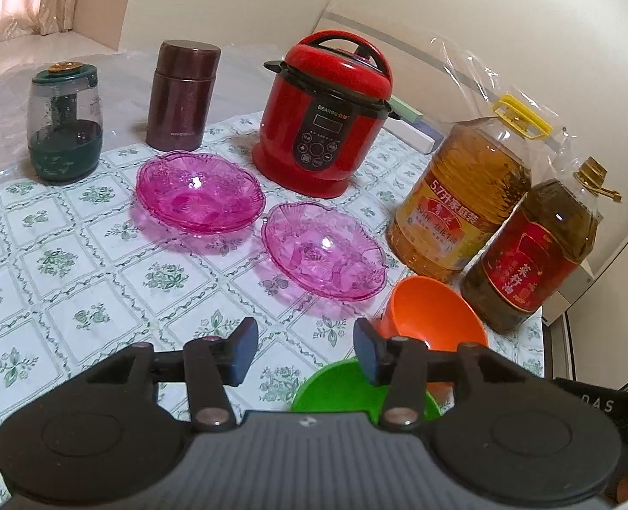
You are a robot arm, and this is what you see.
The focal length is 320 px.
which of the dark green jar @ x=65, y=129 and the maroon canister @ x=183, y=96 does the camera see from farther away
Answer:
The maroon canister is further away.
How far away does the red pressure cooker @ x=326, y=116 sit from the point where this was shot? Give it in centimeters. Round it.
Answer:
It's about 47 cm away.
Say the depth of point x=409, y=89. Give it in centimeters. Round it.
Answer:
158 cm, roughly.
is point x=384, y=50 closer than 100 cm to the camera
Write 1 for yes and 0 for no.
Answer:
0
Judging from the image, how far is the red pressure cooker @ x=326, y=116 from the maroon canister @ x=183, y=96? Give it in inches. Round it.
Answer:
Approximately 10 in.
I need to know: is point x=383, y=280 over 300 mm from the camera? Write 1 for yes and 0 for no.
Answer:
1
